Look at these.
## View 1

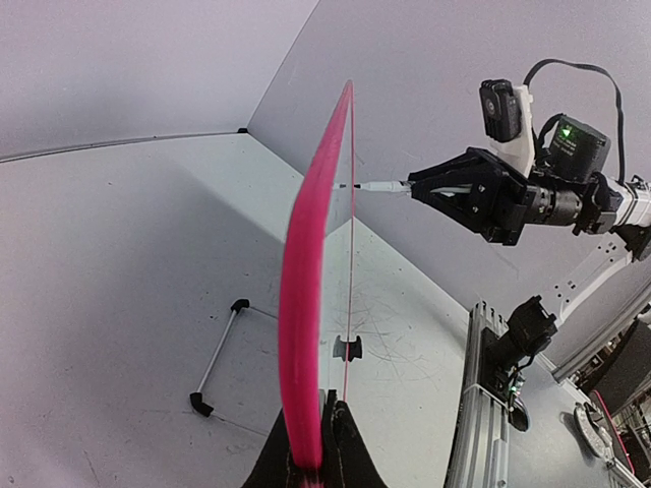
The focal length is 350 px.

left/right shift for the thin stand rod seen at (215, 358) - Left 10.6 centimetres.
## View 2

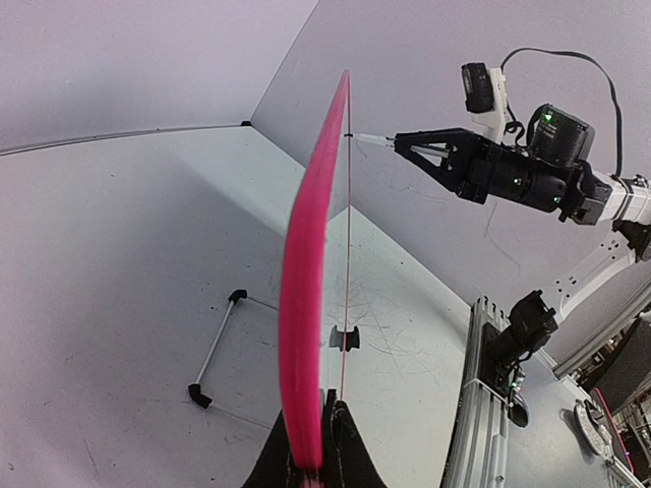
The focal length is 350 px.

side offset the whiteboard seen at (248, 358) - Left 7.4 centimetres.
